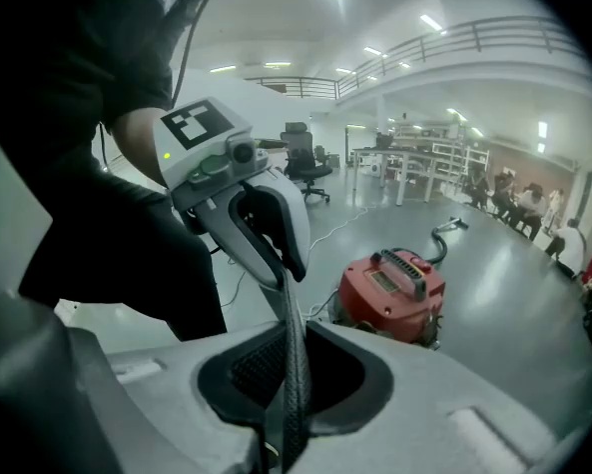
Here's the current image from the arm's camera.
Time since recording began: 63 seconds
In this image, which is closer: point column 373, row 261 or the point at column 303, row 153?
point column 373, row 261

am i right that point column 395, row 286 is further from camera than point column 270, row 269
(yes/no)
Yes.

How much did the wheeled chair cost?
The photo doesn't show what the chair cost, so I can't tell.

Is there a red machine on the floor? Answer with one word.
Yes

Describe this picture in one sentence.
A person in dark clothes works a hand-held gripper that is pinching a grey strap, in a large bright room with a red machine on the floor, desks, and people seated in the background.

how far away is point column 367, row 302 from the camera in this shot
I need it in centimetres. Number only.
24.9

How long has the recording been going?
The recording has been going for 63 seconds.

